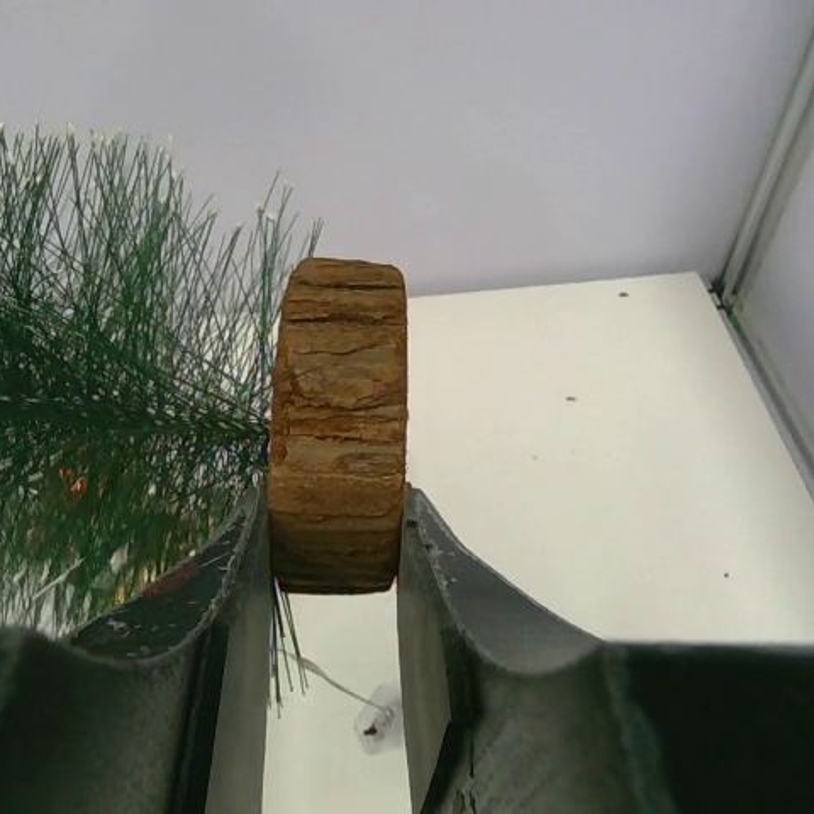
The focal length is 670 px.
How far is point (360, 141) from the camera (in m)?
0.685
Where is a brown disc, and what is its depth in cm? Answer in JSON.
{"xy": [336, 473], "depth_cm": 12.2}
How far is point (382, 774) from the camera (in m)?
0.492
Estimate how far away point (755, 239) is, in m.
0.745
